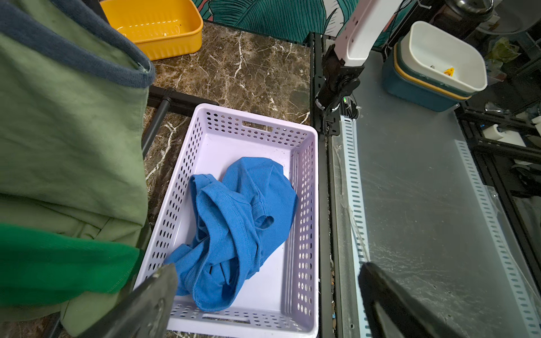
finger-to-basket seen at (275, 305) gap - 30cm
